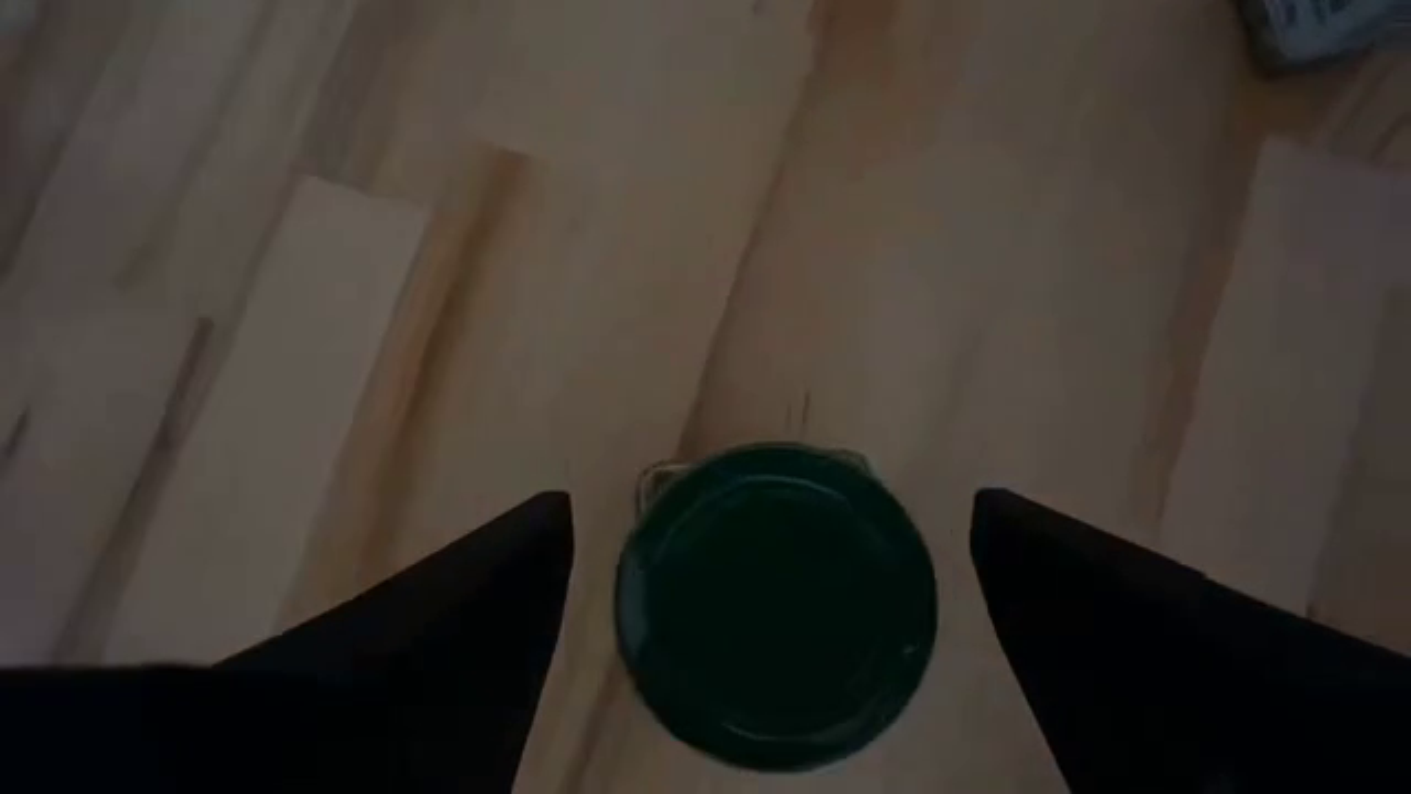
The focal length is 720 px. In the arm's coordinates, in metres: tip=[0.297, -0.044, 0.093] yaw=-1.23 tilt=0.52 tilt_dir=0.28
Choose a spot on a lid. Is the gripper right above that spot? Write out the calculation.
Lid: pixel (777, 576)
Where the gripper would land: (776, 528)
Gap right in the picture ≈ -0.001 m
Gap up in the picture ≈ -0.006 m
Picture right, in the arm's axes = (cos(yaw), sin(yaw)) = (cos(-1.23), sin(-1.23)) = (0.334, -0.942)
Picture up, in the arm's axes = (-sin(yaw), cos(yaw)) = (0.942, 0.334)
Move = gap right × picture right + gap up × picture up = -0.001 × (0.334, -0.942) + (-0.006) × (0.942, 0.334) = (-0.006, -0.001) m
Target = tip + move = (0.297, -0.044) + (-0.006, -0.001) = (0.291, -0.045) m
Length of the move = √((-0.006)² + (-0.001)²) = 0.006 m
Lined up (within 0.02 m)? 0.006 < 0.02, so yes
